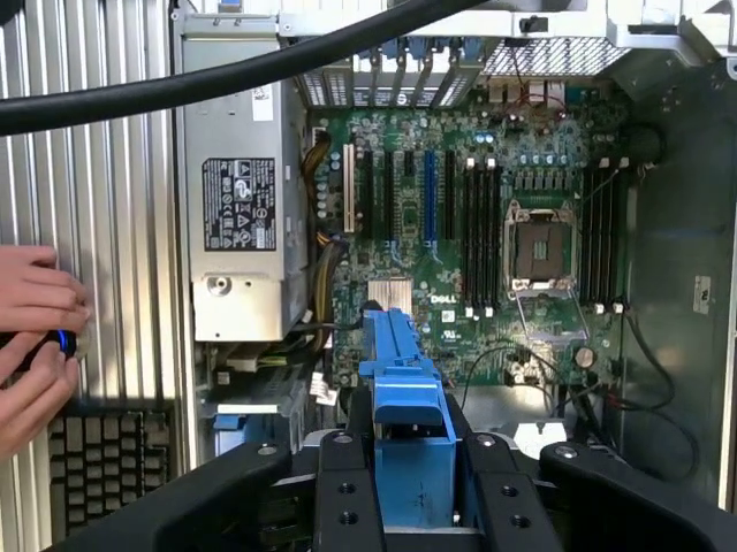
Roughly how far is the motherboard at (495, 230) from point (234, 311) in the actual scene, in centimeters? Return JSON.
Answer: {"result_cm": 27.8}
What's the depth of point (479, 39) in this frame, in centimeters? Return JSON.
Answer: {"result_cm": 31.4}
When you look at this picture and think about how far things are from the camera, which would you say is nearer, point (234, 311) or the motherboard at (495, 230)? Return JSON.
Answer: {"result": "point (234, 311)"}
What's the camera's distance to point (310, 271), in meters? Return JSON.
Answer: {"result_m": 0.462}
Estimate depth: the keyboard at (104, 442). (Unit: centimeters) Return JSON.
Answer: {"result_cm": 47.1}
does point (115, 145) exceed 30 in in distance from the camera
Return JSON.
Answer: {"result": false}
